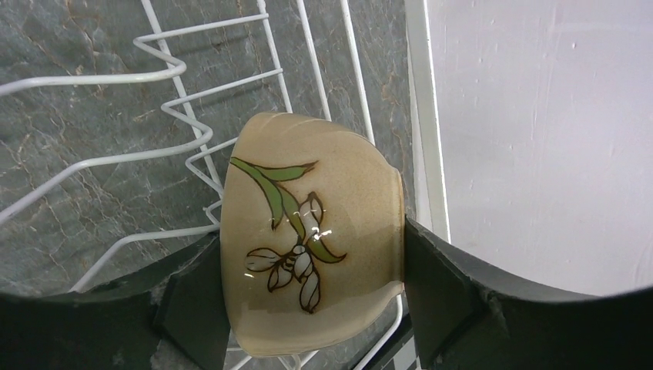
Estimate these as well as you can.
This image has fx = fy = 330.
**Would you mind estimating how wide the beige bowl is in inches? Answer in a sentence.**
It measures about 2.6 in.

**So how far away from us is the beige bowl in this picture in inches? Tell me briefly.**
About 4.5 in.

